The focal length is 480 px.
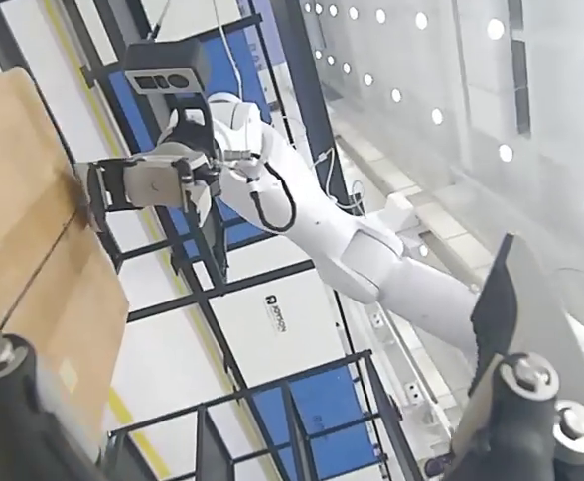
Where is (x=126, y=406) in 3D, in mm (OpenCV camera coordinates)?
(-787, 789, 2253)

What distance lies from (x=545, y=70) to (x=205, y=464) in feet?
16.246

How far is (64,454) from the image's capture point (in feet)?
0.219

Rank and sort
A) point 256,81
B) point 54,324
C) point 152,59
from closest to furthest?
1. point 54,324
2. point 152,59
3. point 256,81

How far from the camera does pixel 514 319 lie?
0.098m

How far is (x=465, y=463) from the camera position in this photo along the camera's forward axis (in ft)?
0.230

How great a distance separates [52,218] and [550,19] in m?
5.375

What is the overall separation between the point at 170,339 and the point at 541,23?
450.9cm

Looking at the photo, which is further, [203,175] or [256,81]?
[256,81]

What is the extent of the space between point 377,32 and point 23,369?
647.9cm

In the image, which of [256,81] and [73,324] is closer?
[73,324]

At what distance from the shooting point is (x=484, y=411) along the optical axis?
0.077 meters

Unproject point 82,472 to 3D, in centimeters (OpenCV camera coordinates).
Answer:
(-3.0, 3.4, 6.8)

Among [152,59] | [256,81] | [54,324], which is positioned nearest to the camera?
[54,324]

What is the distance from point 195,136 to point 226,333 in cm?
336.1

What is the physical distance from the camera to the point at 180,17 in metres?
2.800

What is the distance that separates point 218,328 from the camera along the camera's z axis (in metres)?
3.623

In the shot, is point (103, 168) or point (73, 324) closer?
point (73, 324)

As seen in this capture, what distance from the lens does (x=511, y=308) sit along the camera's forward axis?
0.333 ft

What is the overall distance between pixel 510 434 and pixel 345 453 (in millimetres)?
4065

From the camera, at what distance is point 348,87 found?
20.255ft

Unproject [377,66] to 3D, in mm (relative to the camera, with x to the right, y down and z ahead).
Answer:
(1112, -2247, 6099)

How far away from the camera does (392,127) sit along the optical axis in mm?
6274
